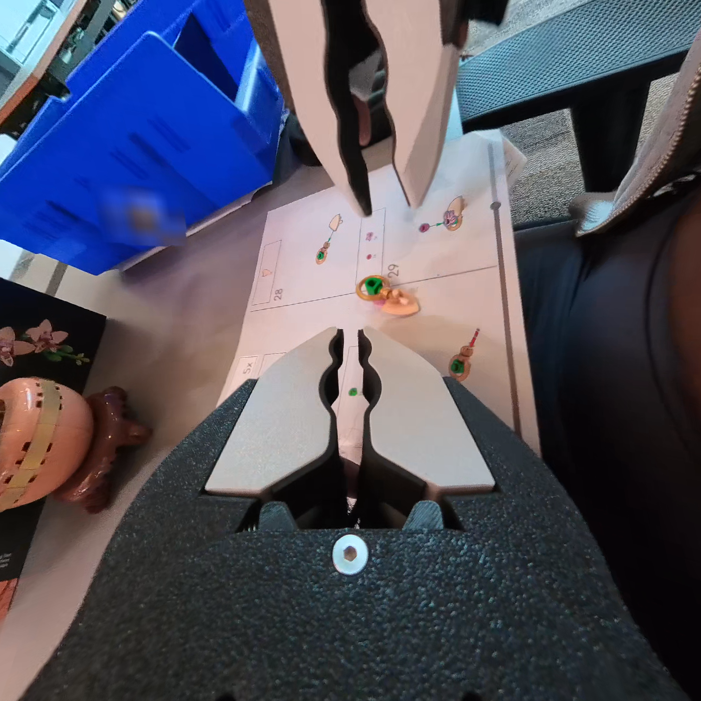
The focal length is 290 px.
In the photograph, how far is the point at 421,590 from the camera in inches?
1.79

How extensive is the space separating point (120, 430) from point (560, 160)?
122.2 centimetres

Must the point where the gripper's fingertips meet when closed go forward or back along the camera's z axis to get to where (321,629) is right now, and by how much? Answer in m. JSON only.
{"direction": "back", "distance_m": 0.102}

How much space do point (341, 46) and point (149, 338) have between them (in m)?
0.26

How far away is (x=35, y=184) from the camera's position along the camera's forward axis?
23.2 centimetres

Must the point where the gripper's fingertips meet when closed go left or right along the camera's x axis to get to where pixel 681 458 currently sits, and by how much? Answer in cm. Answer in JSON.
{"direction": "right", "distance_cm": 13.7}

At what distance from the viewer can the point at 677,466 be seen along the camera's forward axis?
0.12 m

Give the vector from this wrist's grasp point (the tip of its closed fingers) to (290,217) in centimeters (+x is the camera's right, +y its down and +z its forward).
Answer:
(-4.8, -9.7, 9.0)

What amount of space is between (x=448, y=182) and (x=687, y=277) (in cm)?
11.9

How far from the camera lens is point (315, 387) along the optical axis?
3.62 inches

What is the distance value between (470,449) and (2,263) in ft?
16.97

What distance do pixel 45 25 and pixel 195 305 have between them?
18.964ft

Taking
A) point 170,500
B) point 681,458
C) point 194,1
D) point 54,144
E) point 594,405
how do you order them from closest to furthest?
point 170,500 → point 681,458 → point 594,405 → point 54,144 → point 194,1

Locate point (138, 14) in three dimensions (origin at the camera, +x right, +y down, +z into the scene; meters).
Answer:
(-0.210, -0.333, 0.291)

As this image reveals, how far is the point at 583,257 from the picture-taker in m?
0.22

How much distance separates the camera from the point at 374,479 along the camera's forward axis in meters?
0.07

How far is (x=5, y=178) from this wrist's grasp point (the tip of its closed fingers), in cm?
30.1

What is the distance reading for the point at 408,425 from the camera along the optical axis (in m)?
0.08

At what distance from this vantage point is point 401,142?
0.409 feet

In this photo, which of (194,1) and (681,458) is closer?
(681,458)

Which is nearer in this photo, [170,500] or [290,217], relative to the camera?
[170,500]

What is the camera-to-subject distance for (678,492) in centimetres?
12.3

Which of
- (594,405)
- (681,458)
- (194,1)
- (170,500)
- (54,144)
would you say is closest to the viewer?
(170,500)

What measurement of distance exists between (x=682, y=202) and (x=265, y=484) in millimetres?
223

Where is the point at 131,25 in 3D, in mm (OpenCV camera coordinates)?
(-222, -329, 298)

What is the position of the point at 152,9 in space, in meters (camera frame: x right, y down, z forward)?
(-0.194, -0.334, 0.287)

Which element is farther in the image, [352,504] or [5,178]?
[5,178]
